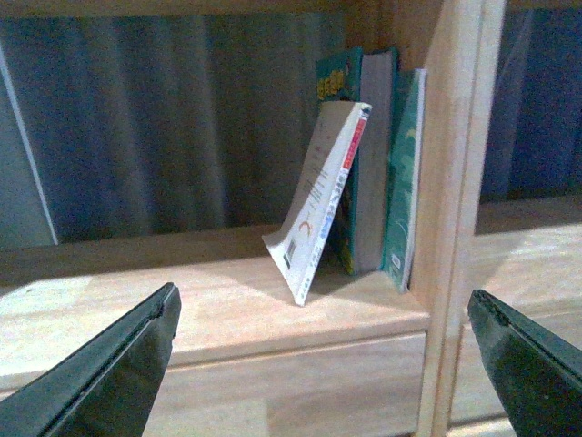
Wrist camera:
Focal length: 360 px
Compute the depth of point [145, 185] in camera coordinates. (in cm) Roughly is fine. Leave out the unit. 64
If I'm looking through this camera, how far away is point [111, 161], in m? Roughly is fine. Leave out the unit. 0.62
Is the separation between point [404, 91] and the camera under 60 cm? Yes.
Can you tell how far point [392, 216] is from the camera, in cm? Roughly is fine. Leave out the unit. 40
